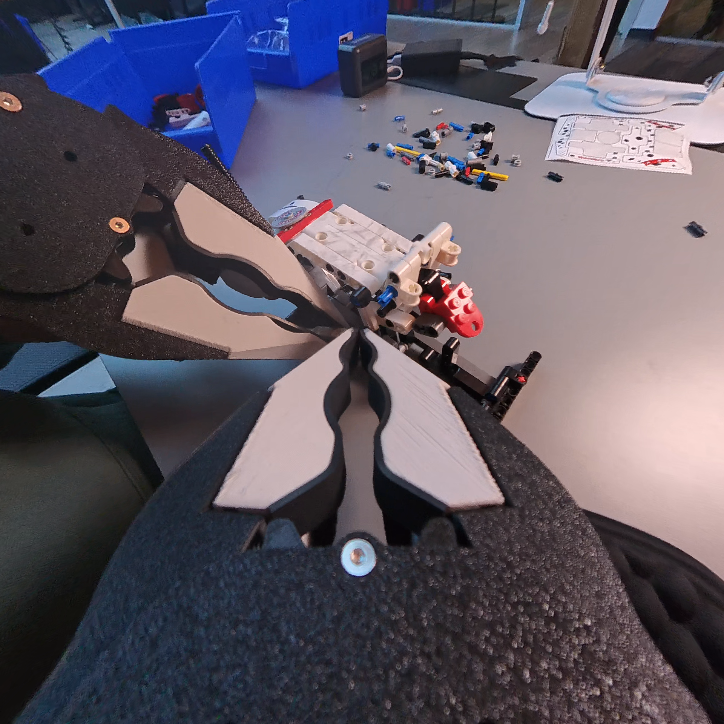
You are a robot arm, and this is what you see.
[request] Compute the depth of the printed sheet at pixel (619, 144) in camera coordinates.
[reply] 34 centimetres
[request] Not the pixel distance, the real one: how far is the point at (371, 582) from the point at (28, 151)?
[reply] 16 centimetres
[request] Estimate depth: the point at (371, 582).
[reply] 5 centimetres
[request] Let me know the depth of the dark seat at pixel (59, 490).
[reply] 15 centimetres
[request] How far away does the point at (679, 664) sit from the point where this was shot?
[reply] 11 centimetres
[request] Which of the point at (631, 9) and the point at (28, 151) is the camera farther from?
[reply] The point at (631, 9)
